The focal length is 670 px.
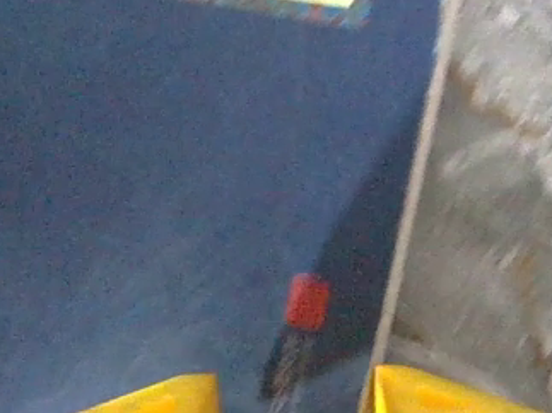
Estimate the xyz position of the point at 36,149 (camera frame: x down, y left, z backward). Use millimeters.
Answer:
(-10, 39, -110)

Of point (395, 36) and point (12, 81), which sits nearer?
point (395, 36)

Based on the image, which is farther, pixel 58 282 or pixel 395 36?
pixel 58 282

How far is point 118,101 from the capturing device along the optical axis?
0.103 metres

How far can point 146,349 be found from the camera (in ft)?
0.358

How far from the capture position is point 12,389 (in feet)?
0.395

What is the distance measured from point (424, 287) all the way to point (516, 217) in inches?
0.69

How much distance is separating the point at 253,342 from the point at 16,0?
6.7cm

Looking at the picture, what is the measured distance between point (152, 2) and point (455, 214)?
56 millimetres

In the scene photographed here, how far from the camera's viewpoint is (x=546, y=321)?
0.099 m

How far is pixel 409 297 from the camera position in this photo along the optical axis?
4.13 inches

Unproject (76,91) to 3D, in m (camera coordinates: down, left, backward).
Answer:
(-0.018, 0.032, -0.106)

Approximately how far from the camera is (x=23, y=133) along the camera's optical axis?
0.110 metres

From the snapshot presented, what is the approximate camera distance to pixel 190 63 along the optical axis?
9.8 centimetres

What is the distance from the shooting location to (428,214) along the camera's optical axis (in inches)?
4.02

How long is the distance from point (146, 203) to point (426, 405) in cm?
5.1

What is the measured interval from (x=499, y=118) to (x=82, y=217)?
67 mm

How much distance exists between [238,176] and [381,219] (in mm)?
22

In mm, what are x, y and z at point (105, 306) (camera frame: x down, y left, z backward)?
(16, 28, -110)

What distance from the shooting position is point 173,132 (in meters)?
0.101
